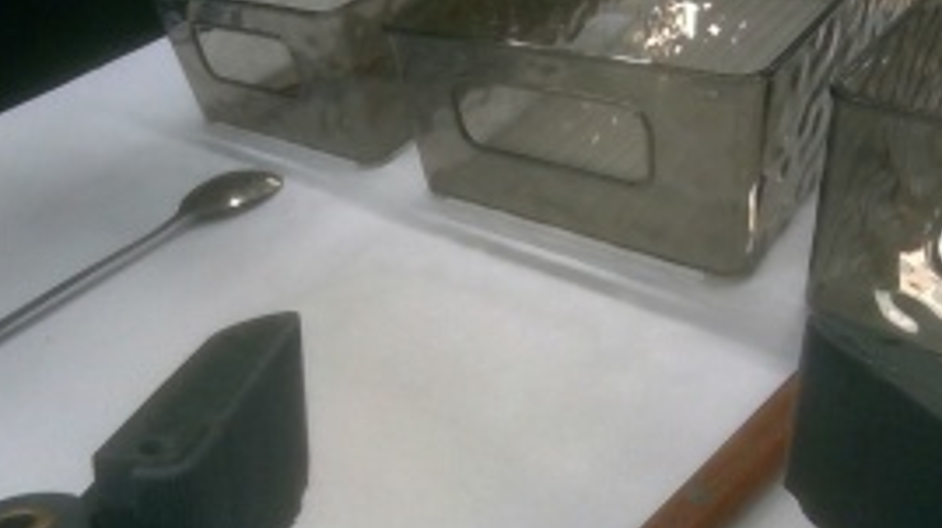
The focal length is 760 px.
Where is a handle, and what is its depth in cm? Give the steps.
Location: (730, 480)
Opposite edges: (688, 480), (727, 520)
Apparent size = sqrt((727 - 688)^2 + (520 - 480)^2) = 56 px
Real size: about 1.3 cm
Depth = focal length * real size / apparent size = 760 * 1.3 / 56 = 17.6 cm
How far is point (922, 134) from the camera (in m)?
0.184
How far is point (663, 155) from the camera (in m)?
0.246
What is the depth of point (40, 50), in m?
0.817
